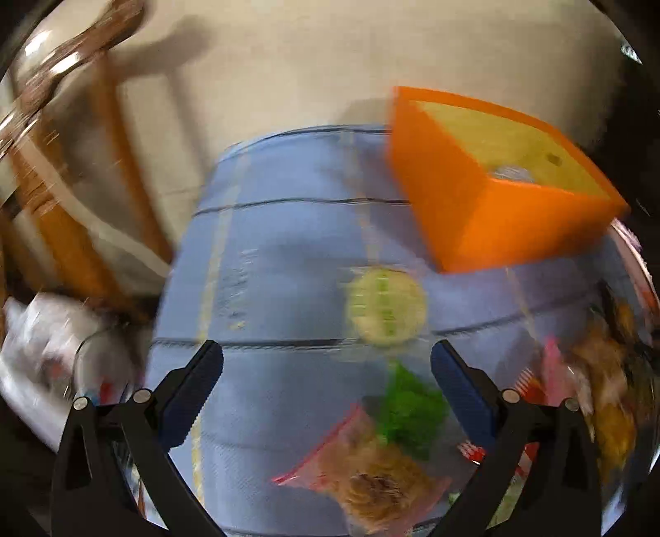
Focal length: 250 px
Input: Find the distance between the round green-yellow snack and the camera. Answer "NOT_FOUND" if you can't see it.
Output: 181 millimeters.
Input: Locate a green packet and estimate the distance from the camera (mm). Answer "NOT_FOUND" if you can't see it.
Output: x=408, y=409, 142 millimeters
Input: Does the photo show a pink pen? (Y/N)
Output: N.
Input: Give a pixel on the orange bin, and its distance along the optical axis in mm. Answer "NOT_FOUND" if you can't see it.
Output: x=494, y=198, 142 millimeters
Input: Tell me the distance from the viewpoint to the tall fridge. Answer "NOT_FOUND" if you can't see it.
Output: NOT_FOUND
Input: Where in the image can you see the blue cloth? Answer "NOT_FOUND" if you can't see it.
Output: x=280, y=264
